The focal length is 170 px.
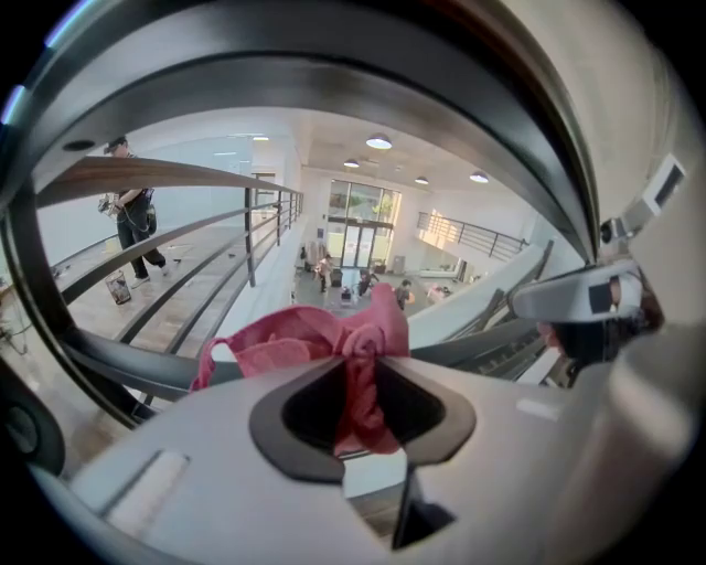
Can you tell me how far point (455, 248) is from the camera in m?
5.557

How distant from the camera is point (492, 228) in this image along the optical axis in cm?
423.6

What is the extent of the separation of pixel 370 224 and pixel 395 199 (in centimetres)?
176.6

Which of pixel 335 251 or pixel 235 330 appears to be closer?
pixel 235 330

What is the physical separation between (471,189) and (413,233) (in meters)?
3.670

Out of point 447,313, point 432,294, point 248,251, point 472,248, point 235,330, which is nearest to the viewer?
point 235,330

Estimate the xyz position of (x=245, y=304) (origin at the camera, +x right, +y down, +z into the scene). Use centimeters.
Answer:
(-75.7, 22.4, 102.4)

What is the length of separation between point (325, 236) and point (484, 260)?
6115 mm

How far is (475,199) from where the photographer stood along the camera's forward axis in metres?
4.768

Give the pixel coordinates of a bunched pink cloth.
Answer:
(305, 340)

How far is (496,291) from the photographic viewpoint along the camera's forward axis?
8.148ft

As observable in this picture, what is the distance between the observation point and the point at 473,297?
7.720ft

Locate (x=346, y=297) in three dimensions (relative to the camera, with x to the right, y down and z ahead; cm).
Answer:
(-18.4, 69.9, 451.8)

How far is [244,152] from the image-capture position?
2.876m

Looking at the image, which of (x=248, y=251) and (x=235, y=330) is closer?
(x=235, y=330)

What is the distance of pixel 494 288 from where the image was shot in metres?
2.466

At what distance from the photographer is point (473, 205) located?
486.7 centimetres

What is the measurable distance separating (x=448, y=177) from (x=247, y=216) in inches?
282.06
